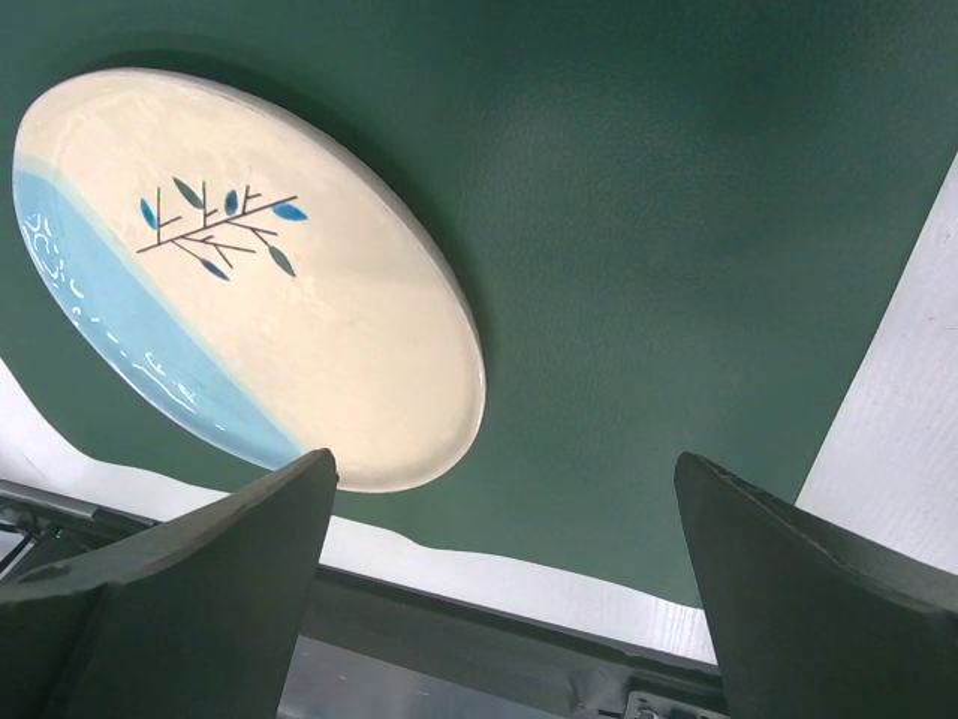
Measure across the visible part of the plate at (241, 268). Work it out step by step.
Physical span ~ 19.7 cm
Edges: (58, 85), (444, 472)
Span in the image = sqrt((444 - 58)**2 + (472 - 85)**2) = 547 px
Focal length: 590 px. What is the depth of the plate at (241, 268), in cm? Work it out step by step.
Depth = focal length * physical span / span in the image = 590 * 19.7 / 547 = 21.2 cm
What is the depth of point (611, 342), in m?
0.203
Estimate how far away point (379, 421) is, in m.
0.262
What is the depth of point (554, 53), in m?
0.144
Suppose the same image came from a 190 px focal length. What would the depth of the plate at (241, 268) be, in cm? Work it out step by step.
Depth = focal length * physical span / span in the image = 190 * 19.7 / 547 = 6.8 cm
